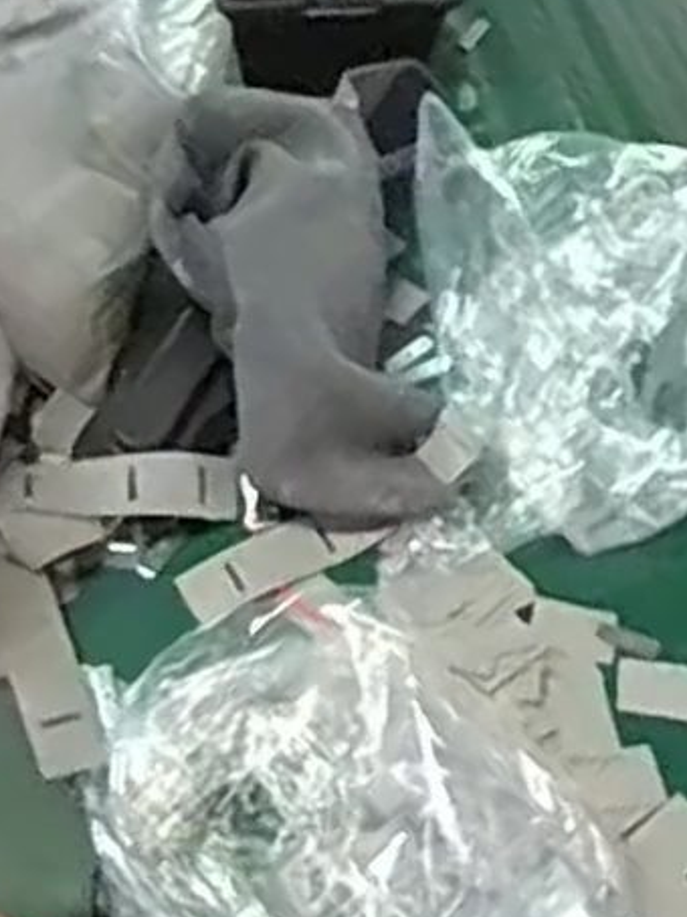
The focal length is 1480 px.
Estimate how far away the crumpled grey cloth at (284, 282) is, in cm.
59.7
